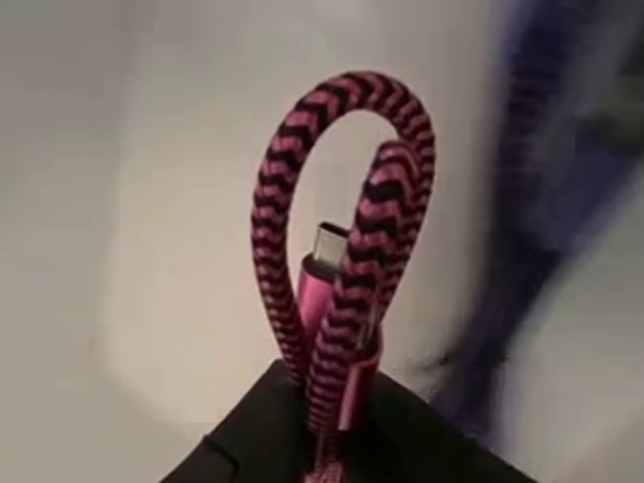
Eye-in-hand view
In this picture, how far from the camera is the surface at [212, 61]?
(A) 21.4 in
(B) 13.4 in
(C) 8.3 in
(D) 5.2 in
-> (D)
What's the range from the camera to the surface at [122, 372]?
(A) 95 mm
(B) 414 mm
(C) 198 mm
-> (C)
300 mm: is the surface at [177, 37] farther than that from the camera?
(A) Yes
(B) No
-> (B)
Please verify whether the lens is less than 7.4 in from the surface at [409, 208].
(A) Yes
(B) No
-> (A)
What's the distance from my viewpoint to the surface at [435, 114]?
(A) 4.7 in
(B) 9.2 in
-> (A)
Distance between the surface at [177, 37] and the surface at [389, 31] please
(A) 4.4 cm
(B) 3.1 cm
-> (A)
